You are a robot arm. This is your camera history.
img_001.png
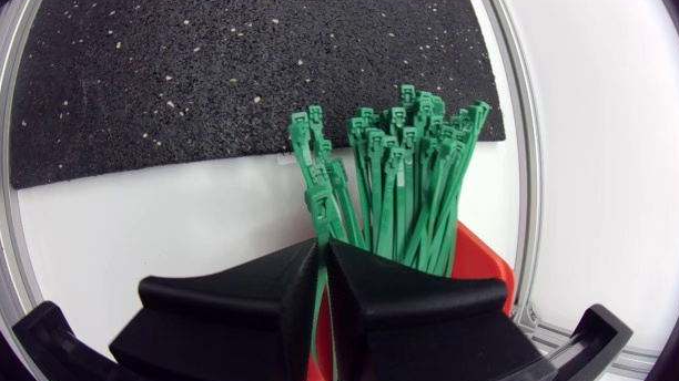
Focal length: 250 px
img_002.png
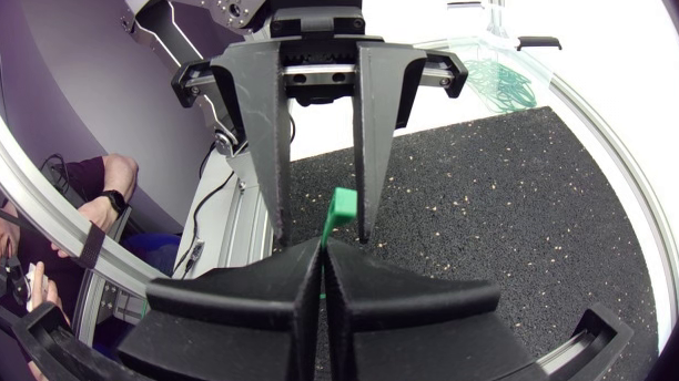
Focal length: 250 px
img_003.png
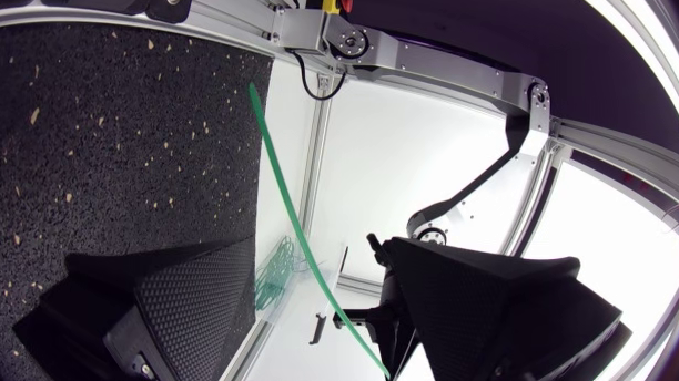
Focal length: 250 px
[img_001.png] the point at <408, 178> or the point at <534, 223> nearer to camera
The point at <408, 178>.
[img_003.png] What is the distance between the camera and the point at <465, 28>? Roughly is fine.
204 centimeters.
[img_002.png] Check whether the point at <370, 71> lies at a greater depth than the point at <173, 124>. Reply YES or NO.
NO.
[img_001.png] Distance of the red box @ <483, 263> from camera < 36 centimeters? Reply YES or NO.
YES.
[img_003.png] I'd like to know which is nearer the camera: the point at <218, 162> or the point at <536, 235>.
The point at <218, 162>.
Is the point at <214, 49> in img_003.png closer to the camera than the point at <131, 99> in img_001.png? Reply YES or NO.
NO.
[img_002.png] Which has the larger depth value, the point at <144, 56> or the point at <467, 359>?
The point at <144, 56>.
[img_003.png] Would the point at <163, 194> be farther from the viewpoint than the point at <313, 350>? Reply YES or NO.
NO.
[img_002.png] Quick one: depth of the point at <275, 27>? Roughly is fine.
10 centimeters.
